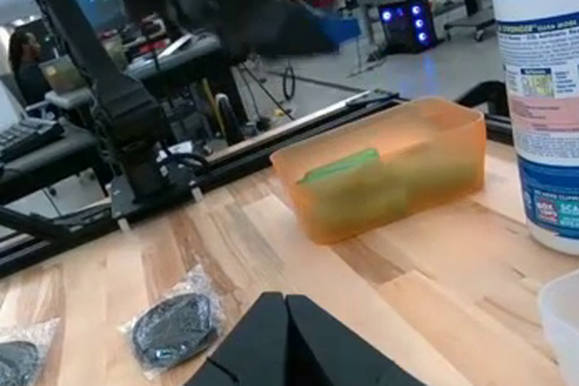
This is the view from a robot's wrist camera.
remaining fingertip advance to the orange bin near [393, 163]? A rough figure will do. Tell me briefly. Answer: 37 cm or so.
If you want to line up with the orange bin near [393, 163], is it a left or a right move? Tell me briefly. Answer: Pretty sure it's right.
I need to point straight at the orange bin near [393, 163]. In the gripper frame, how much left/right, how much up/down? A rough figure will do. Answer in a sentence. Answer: Move the gripper 13 cm to the right and 6 cm down.
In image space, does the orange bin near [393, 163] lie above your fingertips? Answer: Yes.
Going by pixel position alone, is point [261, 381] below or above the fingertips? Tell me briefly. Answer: Point [261, 381] appears below the fingertips in the photo.
